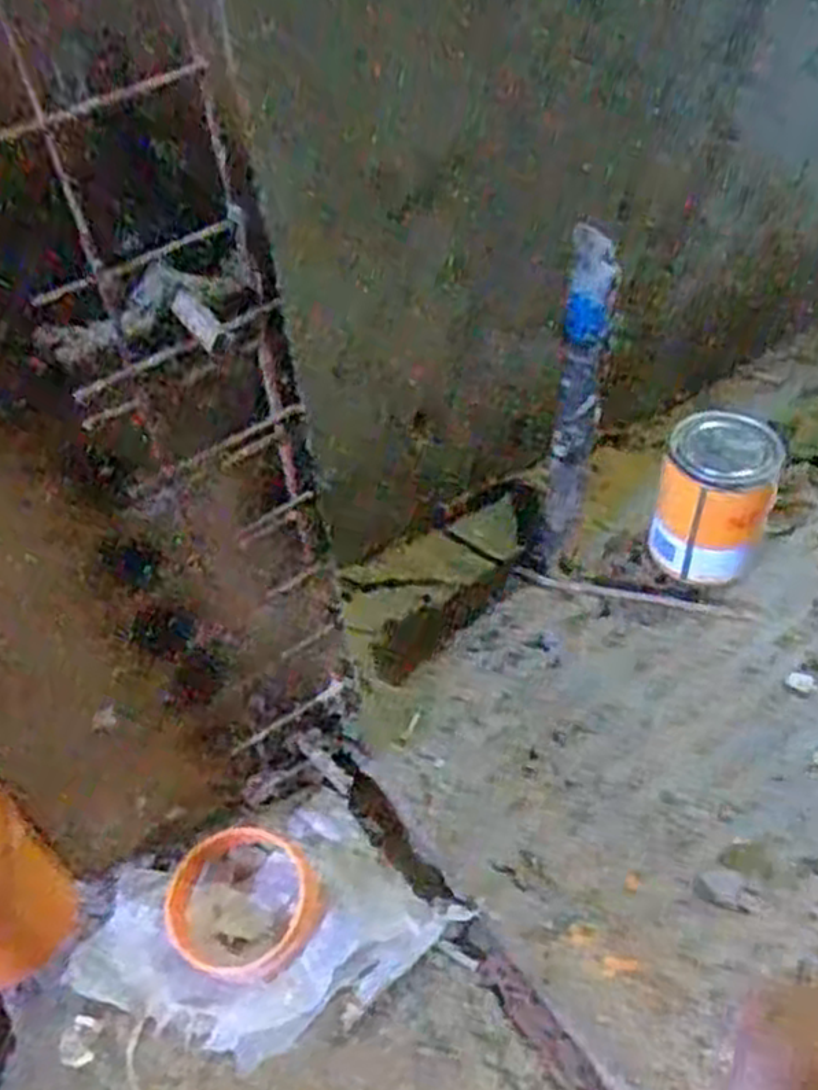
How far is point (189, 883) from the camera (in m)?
0.62
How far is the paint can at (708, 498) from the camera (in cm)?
75.6
